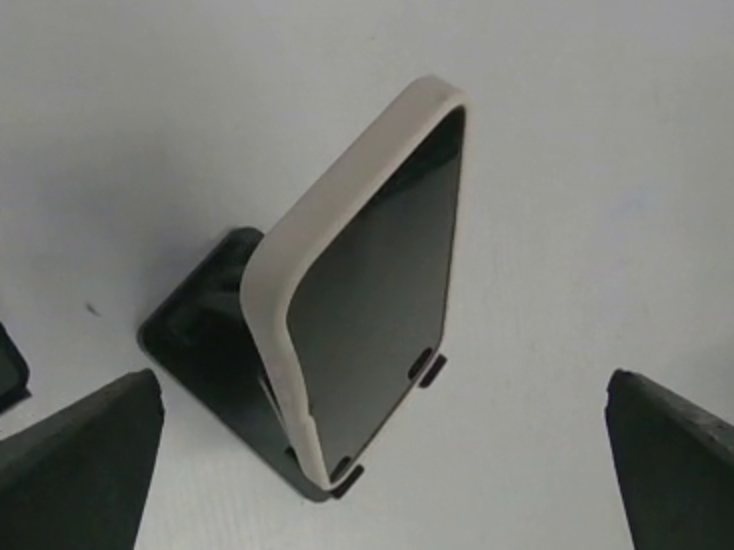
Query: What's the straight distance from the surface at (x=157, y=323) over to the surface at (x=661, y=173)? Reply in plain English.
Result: Just about 0.318 m.
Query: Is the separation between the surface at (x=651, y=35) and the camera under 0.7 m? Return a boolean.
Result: true
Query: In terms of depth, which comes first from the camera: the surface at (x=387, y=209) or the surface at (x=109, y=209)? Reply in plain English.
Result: Pretty sure it's the surface at (x=387, y=209).
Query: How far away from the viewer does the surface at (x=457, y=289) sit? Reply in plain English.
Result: 0.398 m, roughly.
